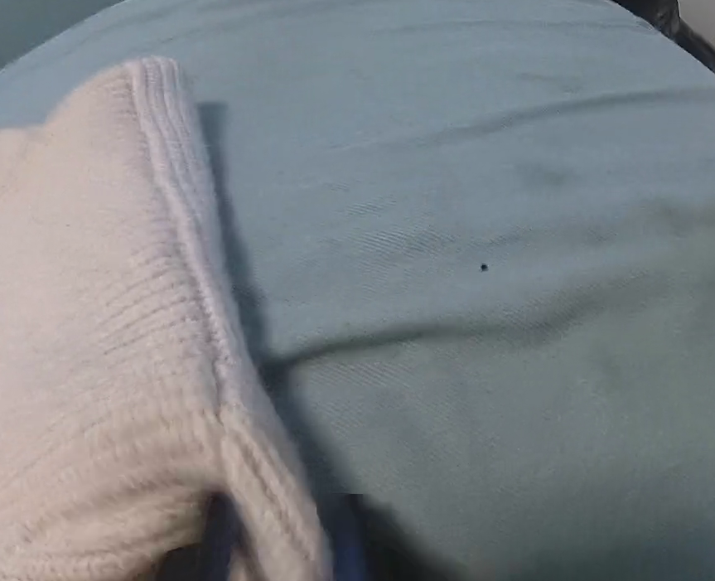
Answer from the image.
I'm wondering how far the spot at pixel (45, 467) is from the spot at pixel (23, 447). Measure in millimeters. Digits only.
14
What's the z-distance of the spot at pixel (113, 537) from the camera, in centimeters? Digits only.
10.8
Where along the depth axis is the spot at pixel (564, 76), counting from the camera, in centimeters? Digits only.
23.7
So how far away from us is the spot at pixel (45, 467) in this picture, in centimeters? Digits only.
11.9
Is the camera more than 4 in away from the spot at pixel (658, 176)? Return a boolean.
true
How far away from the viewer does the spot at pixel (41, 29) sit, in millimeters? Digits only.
980
